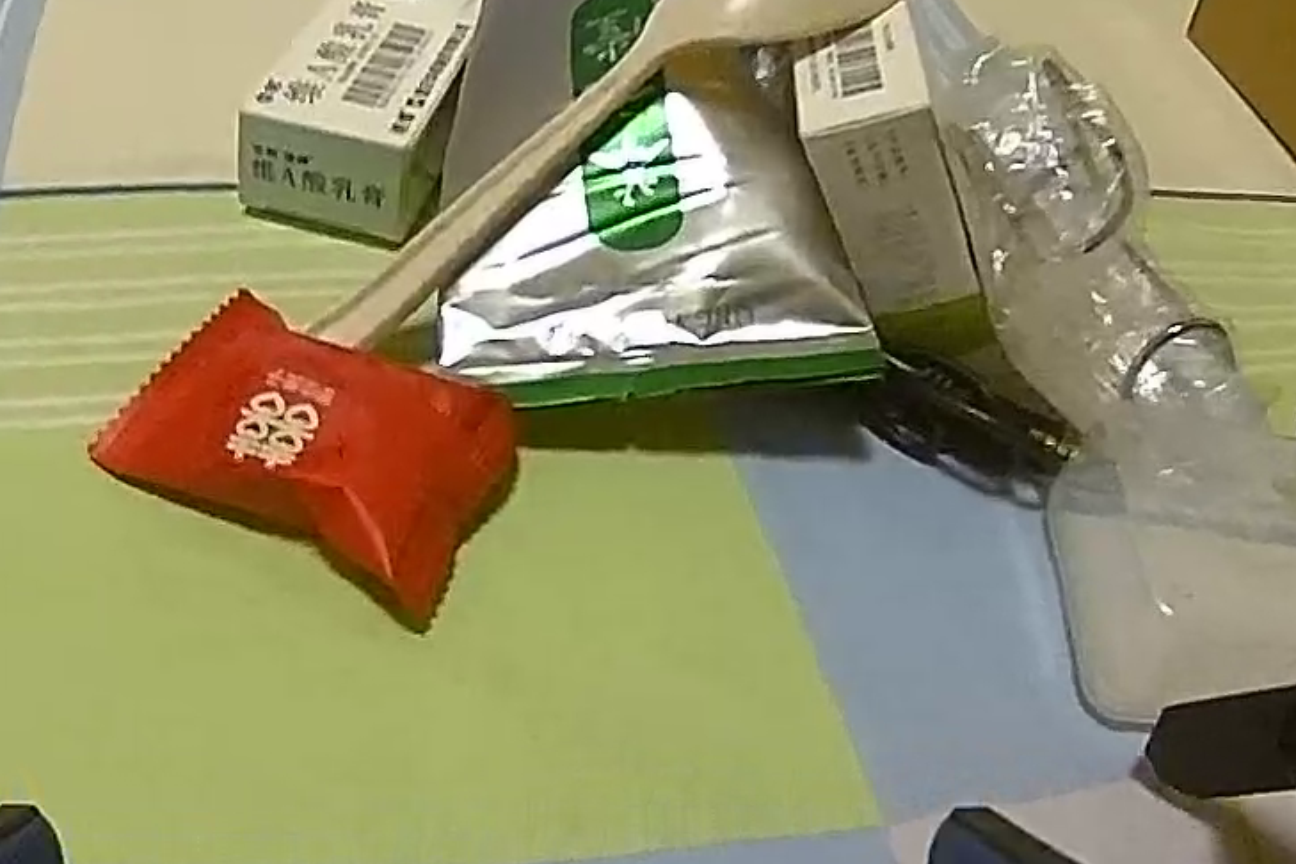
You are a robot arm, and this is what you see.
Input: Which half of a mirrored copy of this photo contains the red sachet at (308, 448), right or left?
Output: right
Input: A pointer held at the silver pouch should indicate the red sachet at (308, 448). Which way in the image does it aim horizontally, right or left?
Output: left
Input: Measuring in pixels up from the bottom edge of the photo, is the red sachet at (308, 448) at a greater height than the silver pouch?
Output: no
